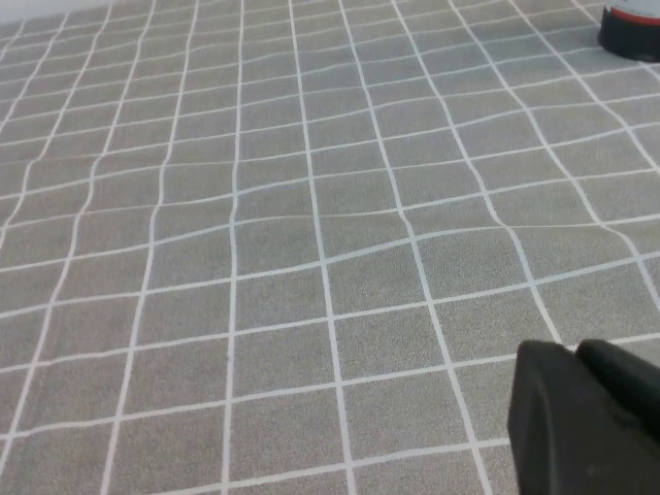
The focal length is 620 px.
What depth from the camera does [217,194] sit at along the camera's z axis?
381mm

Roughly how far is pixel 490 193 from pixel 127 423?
0.717 ft

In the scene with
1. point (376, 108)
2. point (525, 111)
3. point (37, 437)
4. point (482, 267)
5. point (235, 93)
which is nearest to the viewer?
point (37, 437)

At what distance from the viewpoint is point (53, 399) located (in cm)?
28.2

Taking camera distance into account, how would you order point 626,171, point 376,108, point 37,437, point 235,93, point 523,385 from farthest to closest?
point 235,93 > point 376,108 > point 626,171 > point 37,437 > point 523,385

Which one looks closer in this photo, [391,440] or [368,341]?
[391,440]

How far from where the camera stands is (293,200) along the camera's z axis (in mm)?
366

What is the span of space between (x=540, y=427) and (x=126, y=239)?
0.310 meters

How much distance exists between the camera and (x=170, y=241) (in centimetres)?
35.3

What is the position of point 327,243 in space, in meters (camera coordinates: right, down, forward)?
(0.002, -0.006, 0.333)

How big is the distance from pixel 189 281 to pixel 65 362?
70 millimetres

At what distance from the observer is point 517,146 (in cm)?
37.2

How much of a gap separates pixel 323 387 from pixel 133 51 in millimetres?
415

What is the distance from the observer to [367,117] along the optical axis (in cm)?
42.2

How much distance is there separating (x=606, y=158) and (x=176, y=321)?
0.250 metres

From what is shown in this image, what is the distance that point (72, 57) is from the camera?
572mm

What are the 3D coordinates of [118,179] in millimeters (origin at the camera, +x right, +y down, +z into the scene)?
(-134, -49, 409)

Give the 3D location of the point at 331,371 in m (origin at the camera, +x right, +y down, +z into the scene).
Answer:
(0.003, 0.051, 0.272)

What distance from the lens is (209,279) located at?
325 mm

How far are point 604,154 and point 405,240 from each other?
0.129 m

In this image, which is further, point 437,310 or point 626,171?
point 626,171

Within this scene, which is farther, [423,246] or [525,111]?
[525,111]

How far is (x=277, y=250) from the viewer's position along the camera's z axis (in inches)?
13.19
